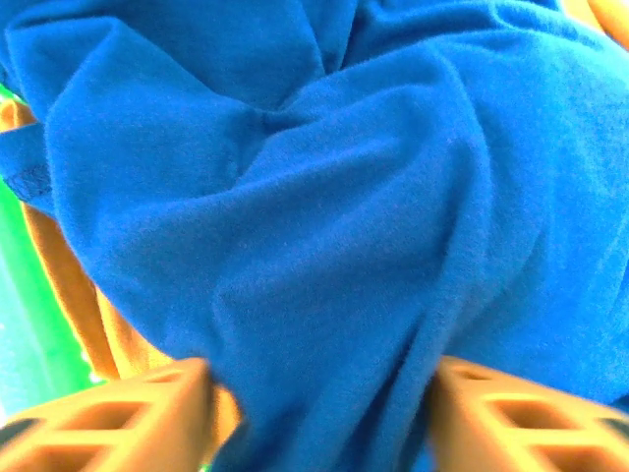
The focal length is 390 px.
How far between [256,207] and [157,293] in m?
0.029

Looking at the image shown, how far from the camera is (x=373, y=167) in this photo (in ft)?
0.274

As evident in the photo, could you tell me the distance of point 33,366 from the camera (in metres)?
0.109

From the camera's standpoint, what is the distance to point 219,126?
9.8 cm

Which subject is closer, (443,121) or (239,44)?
(443,121)

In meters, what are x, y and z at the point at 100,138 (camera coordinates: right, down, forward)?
(-0.050, -0.022, 0.089)

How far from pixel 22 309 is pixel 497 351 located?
12.9 centimetres

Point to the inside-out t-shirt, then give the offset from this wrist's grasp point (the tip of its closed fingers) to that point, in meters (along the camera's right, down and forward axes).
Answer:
(325, 197), offset (0.002, -0.042, -0.009)

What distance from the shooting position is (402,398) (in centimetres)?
7.8

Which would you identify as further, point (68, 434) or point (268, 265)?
point (268, 265)

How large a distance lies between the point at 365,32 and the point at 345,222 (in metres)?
0.066

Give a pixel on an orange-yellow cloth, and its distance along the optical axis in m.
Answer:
(79, 295), 0.121 m

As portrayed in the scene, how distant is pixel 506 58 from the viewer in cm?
9.3

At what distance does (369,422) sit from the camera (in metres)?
0.084

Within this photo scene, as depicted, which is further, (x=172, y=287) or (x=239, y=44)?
(x=239, y=44)

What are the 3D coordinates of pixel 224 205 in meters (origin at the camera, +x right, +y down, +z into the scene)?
(-0.020, -0.007, 0.084)

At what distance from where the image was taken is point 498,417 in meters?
0.065

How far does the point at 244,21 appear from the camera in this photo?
0.107m

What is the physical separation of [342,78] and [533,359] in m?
0.084
